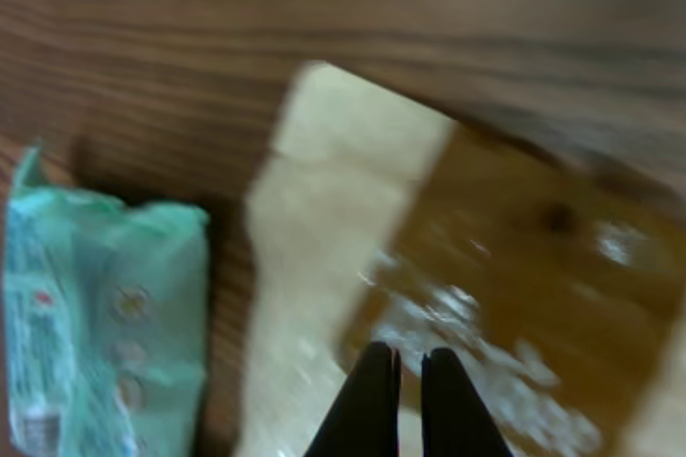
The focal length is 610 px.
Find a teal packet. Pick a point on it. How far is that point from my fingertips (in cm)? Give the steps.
Where the fingertips would meet: pixel (424, 378), depth ≈ 9.5 cm
Teal packet: pixel (104, 259), depth ≈ 17.7 cm
Forward = object depth - fingertip depth = 17.7 - 9.5 = 8.2 cm
Right of the fingertips ≈ -9.4 cm
Down from the fingertips ≈ -0.4 cm
Total distance = √(forward² + right² + down²) = √(8.2² + (-9.4)² + (-0.4)²) = 12.5 cm
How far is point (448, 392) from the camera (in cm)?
7.6
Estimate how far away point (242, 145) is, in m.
0.193
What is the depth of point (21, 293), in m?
0.195
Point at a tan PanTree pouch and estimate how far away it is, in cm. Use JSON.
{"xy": [675, 373], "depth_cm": 14.9}
